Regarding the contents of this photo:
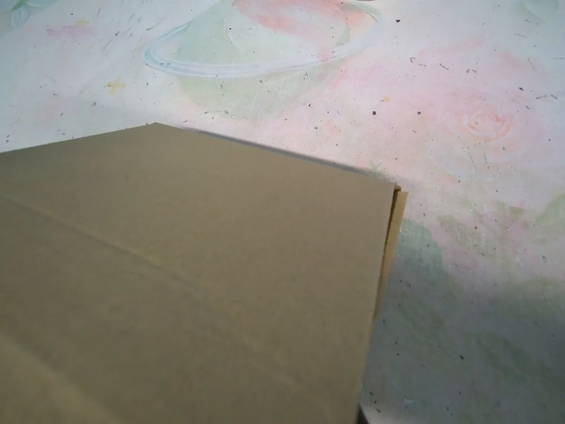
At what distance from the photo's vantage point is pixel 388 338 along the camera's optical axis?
0.520 ft

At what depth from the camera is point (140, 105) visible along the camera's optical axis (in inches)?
10.91

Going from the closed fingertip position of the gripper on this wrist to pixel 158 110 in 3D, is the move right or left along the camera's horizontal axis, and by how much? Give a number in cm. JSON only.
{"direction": "left", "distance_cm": 13.7}

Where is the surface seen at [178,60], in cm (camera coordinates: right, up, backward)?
(-11.8, 16.3, -29.3)

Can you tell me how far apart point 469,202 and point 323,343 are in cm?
17.7

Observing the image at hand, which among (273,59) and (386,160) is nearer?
(386,160)

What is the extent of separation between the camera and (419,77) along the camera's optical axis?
0.762 feet

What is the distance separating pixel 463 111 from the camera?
8.35 inches

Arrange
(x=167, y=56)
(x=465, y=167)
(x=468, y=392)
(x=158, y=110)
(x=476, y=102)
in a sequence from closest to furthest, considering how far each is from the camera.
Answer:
(x=468, y=392), (x=465, y=167), (x=476, y=102), (x=158, y=110), (x=167, y=56)

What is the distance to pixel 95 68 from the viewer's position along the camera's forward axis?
311 mm

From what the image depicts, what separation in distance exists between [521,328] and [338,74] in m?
0.25

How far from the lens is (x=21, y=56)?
34.1 cm

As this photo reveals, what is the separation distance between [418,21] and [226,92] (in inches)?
8.74

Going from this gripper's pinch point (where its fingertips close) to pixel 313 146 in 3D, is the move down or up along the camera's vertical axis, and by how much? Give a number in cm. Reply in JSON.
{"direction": "up", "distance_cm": 11.0}

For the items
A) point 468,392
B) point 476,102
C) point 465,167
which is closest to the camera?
point 468,392

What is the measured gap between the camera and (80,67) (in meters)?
0.32

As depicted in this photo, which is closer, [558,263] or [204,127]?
[558,263]

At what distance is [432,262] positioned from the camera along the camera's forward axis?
0.17 m

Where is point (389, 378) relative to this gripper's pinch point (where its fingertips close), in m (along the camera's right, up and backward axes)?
(0.065, -0.050, -0.058)

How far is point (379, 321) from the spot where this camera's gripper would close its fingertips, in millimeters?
98

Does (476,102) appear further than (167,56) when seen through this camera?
No

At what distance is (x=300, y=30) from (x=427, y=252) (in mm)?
262

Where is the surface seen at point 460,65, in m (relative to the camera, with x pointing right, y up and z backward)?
(0.178, 0.136, -0.230)

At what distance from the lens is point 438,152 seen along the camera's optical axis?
201mm

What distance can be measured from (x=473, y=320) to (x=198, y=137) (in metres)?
0.27

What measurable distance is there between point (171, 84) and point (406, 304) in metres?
0.31

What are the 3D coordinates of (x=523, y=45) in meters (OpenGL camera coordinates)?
(0.241, 0.156, -0.227)
